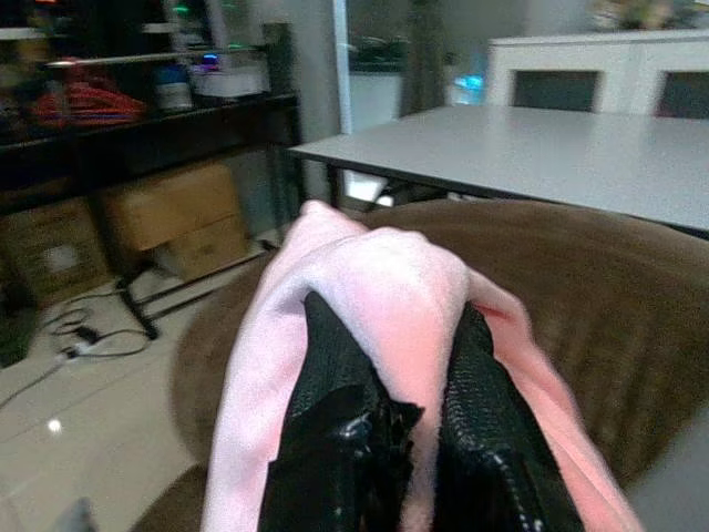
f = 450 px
[request] Do you think the spot at (355,328) or the spot at (181,427) is closer to the camera?
[reply] The spot at (355,328).
[request] Relative to the spot at (255,347), how far back does the spot at (658,78) sit, in centimetres?
[reply] Around 89.5 cm.
[request] I need the depth offset of the spot at (188,335) relative to the spot at (655,309), please. [centimetres]
[reply] Around 18.0 cm.
[request] how far is it the spot at (655,309) to the spot at (355,328)
[centimetres]
[reply] Around 48.0 cm.
